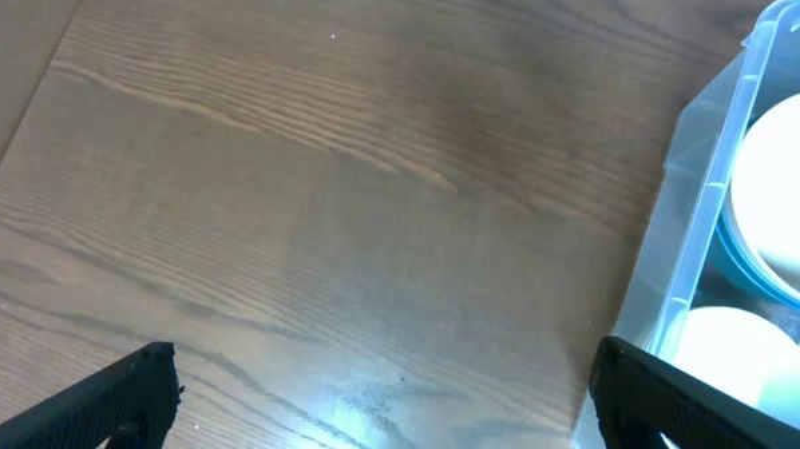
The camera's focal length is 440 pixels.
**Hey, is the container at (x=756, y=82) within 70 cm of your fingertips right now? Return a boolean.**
True

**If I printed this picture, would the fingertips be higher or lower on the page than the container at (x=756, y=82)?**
Lower

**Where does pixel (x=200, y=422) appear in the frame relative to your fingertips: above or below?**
Below

